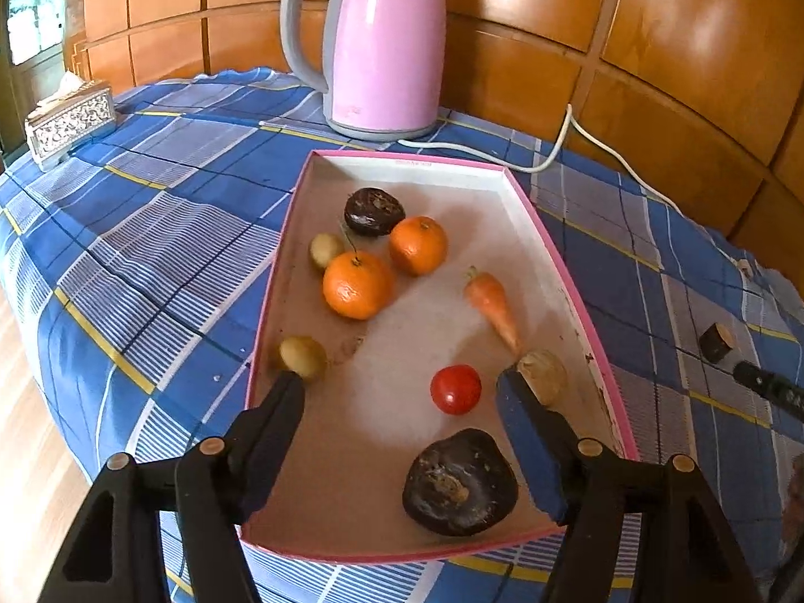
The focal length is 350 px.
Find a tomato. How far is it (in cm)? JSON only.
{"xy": [453, 385], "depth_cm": 15.8}
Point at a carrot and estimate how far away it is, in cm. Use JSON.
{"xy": [485, 291], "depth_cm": 20.9}
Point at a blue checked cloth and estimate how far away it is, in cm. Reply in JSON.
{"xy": [130, 258], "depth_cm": 21.3}
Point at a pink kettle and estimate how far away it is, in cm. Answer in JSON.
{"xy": [385, 26], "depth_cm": 28.2}
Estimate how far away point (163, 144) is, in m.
0.353
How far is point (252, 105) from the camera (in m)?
0.443
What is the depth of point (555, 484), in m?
0.064
